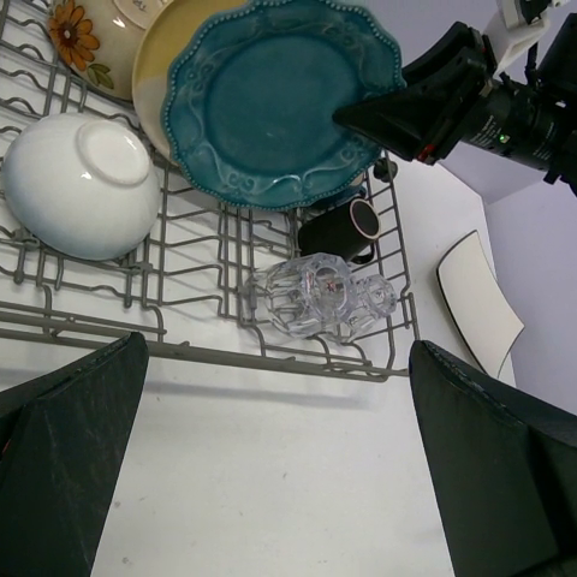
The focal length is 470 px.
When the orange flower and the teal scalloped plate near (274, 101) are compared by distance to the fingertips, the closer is the teal scalloped plate.
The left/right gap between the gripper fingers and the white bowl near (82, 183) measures 6 inches to the left.
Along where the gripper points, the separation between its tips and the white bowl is 7 inches.
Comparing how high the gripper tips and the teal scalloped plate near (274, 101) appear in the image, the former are lower.
